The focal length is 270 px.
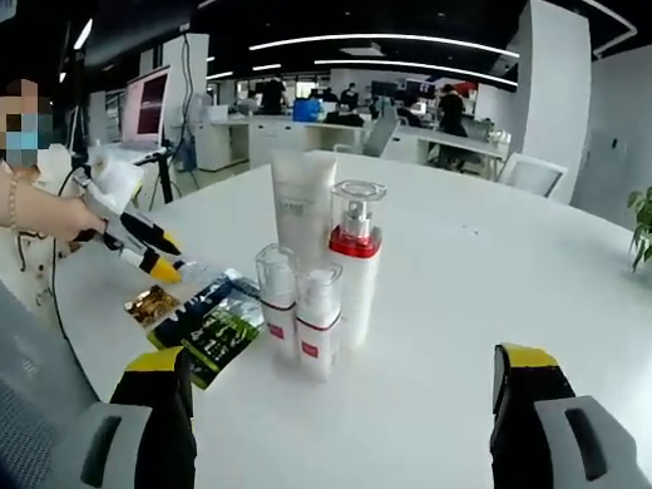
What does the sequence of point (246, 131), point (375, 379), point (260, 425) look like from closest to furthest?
point (260, 425) < point (375, 379) < point (246, 131)

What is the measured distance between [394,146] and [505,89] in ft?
14.325

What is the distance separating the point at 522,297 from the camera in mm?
318

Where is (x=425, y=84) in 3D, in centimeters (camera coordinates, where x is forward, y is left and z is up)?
(411.7, -185.9, 302.9)

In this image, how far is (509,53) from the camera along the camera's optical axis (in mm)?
2984

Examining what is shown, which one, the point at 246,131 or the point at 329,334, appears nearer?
the point at 329,334

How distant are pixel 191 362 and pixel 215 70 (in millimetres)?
6235

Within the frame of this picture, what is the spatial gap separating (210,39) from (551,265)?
5956 millimetres

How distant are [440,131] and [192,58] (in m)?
4.264

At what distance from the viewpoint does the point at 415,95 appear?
4280 mm

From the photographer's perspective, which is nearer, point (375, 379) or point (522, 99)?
point (375, 379)

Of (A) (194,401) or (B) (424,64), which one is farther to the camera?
(B) (424,64)

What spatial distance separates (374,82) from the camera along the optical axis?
186.50 inches

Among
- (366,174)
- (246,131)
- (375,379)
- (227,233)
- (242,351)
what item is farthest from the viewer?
(246,131)

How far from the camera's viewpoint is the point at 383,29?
364.3 centimetres

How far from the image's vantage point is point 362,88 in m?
5.088

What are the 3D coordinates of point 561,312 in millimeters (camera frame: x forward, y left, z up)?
(277, -356, -111)

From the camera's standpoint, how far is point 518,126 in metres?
2.040

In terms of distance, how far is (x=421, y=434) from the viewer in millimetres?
173

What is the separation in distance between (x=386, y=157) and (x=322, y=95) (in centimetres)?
379.2

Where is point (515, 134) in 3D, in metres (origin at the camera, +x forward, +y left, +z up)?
(2.129, -2.023, 1.165)

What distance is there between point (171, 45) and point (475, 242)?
486.2 centimetres

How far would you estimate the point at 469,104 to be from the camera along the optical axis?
4462 millimetres
